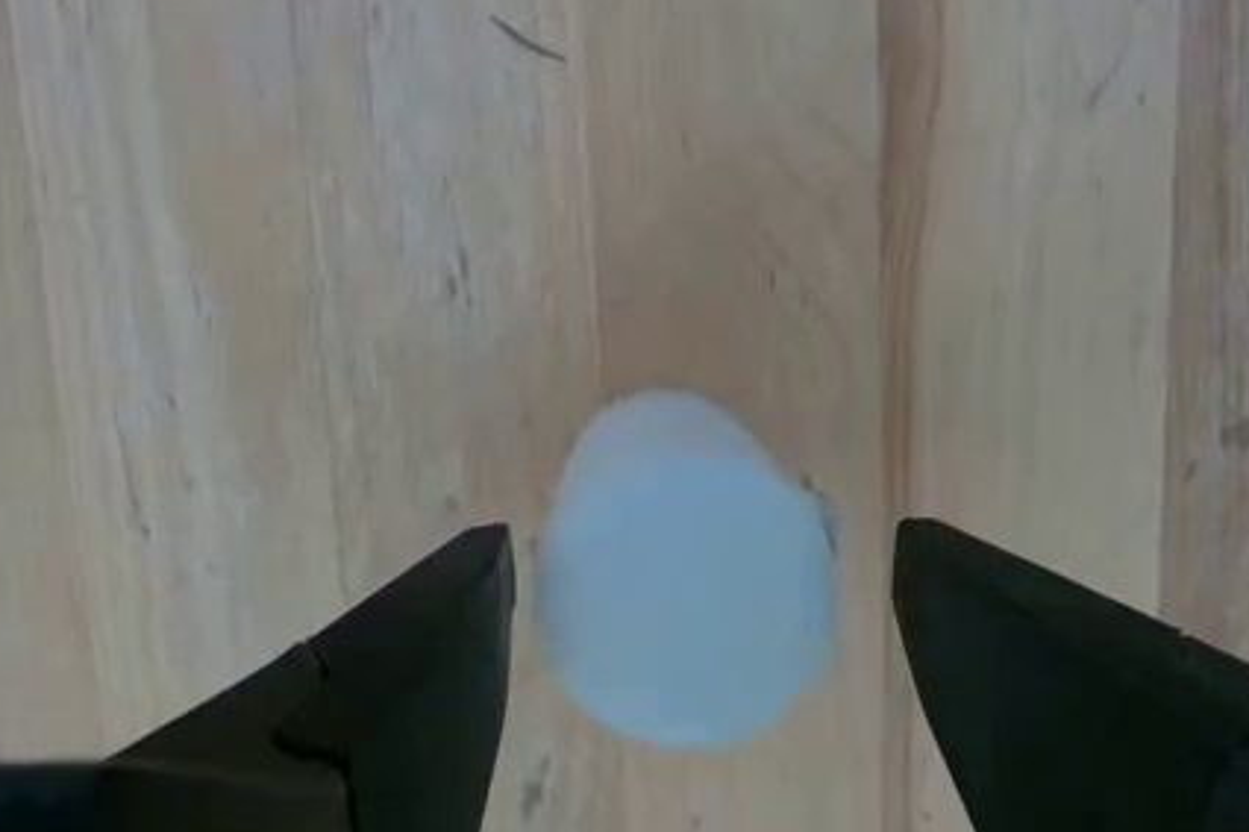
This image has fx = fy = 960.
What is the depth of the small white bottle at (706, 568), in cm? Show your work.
Real size ≈ 3.2 cm
Endpoints: (539, 568), (839, 568)
Apparent size = 839 - 539 = 300 px
Distance from the camera = focal length * real size / apparent size = 960 * 3.2 / 300 = 10.2 cm
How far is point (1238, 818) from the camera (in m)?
0.056
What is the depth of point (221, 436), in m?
0.161
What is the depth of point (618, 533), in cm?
9.8
